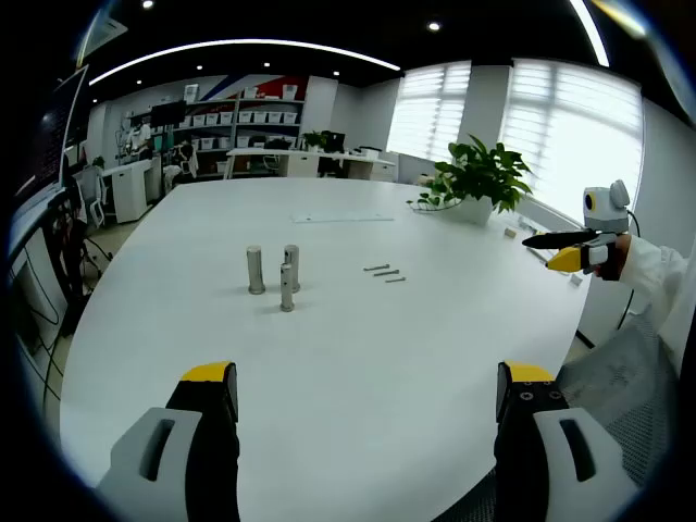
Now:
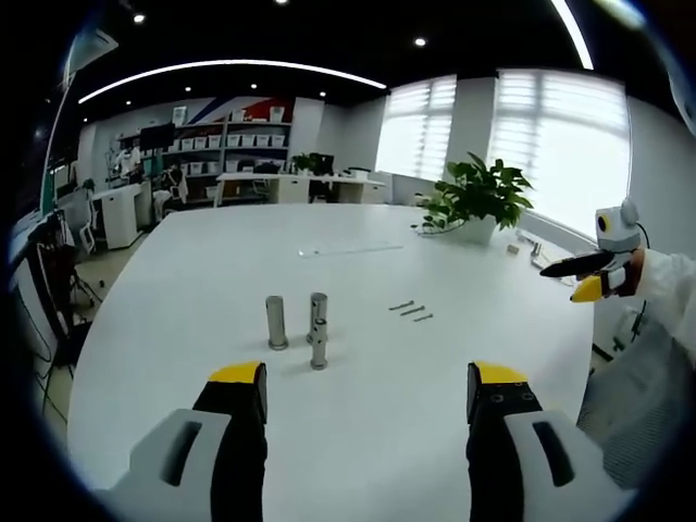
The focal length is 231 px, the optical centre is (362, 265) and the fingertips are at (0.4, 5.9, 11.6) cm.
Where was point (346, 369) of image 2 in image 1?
[311, 313]
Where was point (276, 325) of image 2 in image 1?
[255, 274]
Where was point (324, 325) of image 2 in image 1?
[293, 271]
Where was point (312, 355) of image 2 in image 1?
[281, 298]
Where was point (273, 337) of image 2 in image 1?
[252, 284]
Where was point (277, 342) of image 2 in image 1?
[256, 287]
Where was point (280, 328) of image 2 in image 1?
[258, 277]
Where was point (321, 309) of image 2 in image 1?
[293, 258]
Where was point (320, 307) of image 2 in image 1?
[292, 256]
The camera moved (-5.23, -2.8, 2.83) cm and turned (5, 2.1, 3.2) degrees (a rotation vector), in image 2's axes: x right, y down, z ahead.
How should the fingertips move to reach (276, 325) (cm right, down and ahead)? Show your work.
In image 1: (255, 274)
Lens distortion: too large to triangulate
Estimated depth ≈ 23.7 cm
Right of the camera ≈ -9.5 cm
Down from the camera ≈ 6.7 cm
From the fingertips = (right, down, depth) - fingertips = (-9.5, 6.7, 23.7) - (0.4, 5.9, 11.6) = (-9.9, 0.8, 12.1) cm
Would closing now pinch that exact spot? no
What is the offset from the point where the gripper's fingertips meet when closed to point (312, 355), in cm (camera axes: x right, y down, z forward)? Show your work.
In image 1: (281, 298)
Lens distortion: small
Without the rotation = (281, 298) rotated by (-5, -2.1, -3.2) degrees = (272, 324)
Shift in x = 272 - 312 = -40 px
Pixels from centre = 272 - 362 = -90 px
Depth = (focal length × move right - pixels from centre × move ahead) / shift = (231 × (-5.23) - (-90) × 2.83) / (-40) = (-1208.13 - (-254.7)) / (-40) = -953.43 / (-40) = 23.8 cm
Right of the camera ≈ -5.6 cm
Down from the camera ≈ 10.0 cm
From the fingertips = (right, down, depth) - fingertips = (-5.6, 10.0, 23.8) - (0.4, 5.9, 11.6) = (-6.0, 4.1, 12.2) cm
Would closing now pinch that exact spot? no
